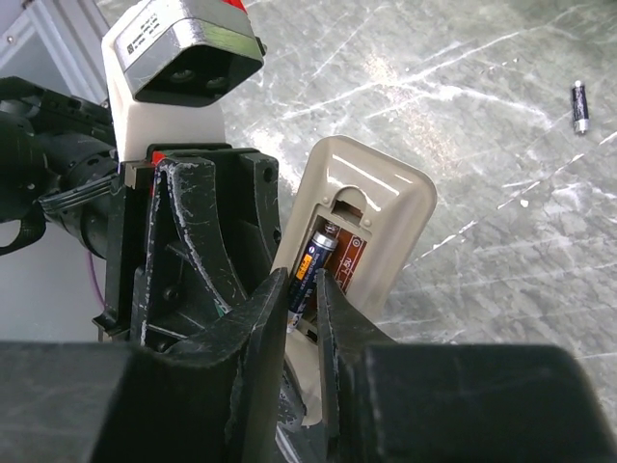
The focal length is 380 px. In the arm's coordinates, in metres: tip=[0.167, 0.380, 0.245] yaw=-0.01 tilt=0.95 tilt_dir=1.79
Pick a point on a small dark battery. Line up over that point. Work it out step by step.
Small dark battery: pixel (579, 100)
Where the gripper would land: (302, 276)
Gap right in the picture ≈ 0.166 m
Gap up in the picture ≈ 0.134 m
Picture right, in the arm's axes = (cos(yaw), sin(yaw)) = (cos(-0.01), sin(-0.01)) = (1.000, -0.010)
Picture up, in the arm's axes = (-sin(yaw), cos(yaw)) = (0.010, 1.000)
Move = gap right × picture right + gap up × picture up = 0.166 × (1.000, -0.010) + 0.134 × (0.010, 1.000) = (0.167, 0.132) m
Goal = tip + move = (0.167, 0.380) + (0.167, 0.132) = (0.334, 0.512) m
Length of the move = √(0.167² + 0.132²) = 0.213 m
Lined up to begin with (within 0.02 m)? 0.213 ≥ 0.02, so no
